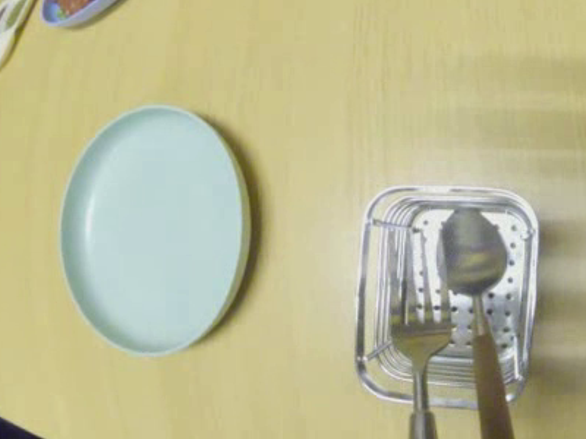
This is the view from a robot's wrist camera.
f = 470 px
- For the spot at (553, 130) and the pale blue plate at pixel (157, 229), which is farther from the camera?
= pale blue plate at pixel (157, 229)
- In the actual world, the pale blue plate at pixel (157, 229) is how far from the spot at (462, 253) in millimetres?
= 247
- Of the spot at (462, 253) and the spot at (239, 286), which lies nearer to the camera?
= spot at (462, 253)
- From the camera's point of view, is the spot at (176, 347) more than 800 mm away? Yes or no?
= No
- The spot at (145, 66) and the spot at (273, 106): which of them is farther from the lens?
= spot at (145, 66)
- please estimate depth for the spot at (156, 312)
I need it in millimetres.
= 376
